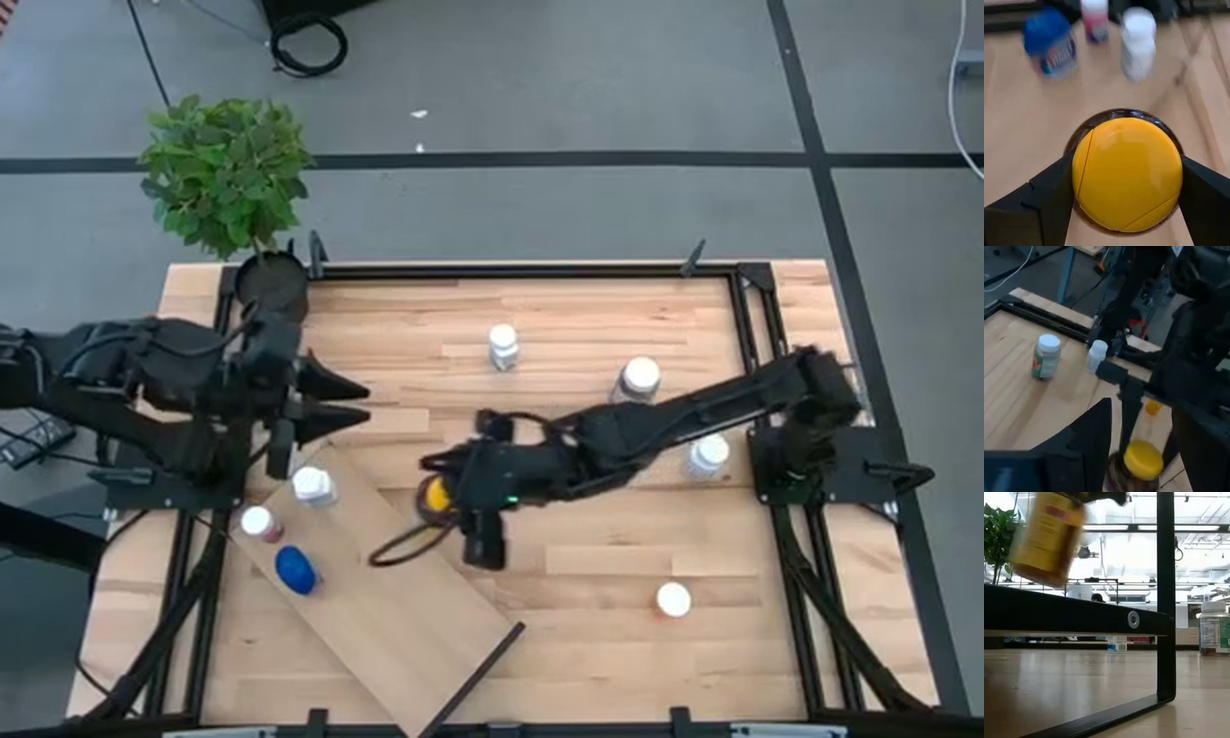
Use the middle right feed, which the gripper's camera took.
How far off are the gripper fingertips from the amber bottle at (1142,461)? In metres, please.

The straight-line distance between the gripper tips and the amber bottle at (1142,461) is 0.16 metres.

